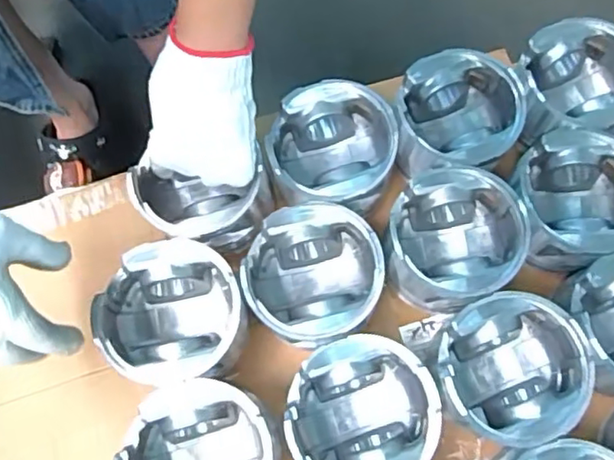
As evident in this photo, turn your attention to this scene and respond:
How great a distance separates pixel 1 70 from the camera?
1.968ft

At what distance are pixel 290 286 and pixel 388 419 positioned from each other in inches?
5.32

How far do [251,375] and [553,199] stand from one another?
32.2 centimetres

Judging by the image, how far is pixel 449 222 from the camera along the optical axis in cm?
53.2

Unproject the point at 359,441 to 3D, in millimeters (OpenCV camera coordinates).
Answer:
(42, 163, 490)

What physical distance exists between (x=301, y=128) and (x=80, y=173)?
384 mm

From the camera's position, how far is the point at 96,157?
0.823 meters

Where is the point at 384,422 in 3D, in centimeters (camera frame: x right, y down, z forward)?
(6.3, 15.2, 50.1)

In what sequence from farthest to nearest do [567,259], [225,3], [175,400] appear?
[567,259] → [175,400] → [225,3]

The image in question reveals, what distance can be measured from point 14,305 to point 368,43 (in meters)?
2.245

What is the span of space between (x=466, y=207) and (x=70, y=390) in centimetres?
38.7

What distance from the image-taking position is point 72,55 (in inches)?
37.47

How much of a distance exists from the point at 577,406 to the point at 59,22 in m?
0.884

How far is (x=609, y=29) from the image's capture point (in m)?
0.531

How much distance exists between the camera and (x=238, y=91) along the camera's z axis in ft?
1.483

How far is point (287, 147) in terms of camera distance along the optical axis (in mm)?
571

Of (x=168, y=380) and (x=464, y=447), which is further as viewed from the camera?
(x=464, y=447)

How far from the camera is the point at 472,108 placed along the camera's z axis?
579mm

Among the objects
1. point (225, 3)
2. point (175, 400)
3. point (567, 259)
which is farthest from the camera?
point (567, 259)

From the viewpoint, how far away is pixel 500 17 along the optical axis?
7.027 ft

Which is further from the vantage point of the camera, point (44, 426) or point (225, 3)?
point (44, 426)

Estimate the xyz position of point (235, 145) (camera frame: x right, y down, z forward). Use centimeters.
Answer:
(-5.5, -6.7, 47.3)
